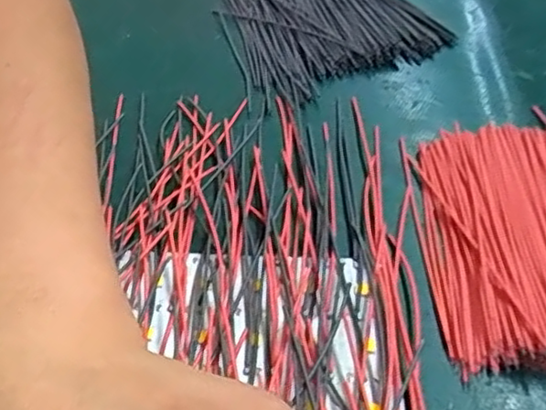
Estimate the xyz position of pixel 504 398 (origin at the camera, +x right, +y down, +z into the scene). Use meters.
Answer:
(0.072, 0.060, 0.220)

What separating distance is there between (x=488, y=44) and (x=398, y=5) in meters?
0.061

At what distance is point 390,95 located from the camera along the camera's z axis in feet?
1.139

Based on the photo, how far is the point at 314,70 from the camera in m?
0.358

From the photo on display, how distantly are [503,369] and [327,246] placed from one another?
7.5 centimetres

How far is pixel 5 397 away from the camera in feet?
0.446

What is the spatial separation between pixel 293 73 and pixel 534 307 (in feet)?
0.595

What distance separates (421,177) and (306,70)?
3.95 inches

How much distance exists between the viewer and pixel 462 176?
0.935 feet

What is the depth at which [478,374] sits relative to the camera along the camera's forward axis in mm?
225

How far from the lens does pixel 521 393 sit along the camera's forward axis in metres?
0.223

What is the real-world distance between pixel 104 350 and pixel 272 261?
4.43 inches

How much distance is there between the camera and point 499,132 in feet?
0.979

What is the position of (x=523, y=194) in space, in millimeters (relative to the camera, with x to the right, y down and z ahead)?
(98, -5, 269)

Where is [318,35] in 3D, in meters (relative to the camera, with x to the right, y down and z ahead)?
(0.026, -0.101, 0.380)

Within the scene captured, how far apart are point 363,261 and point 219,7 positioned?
0.779 ft

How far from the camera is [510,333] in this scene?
22.6 cm

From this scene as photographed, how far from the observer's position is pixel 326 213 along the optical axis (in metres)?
0.276
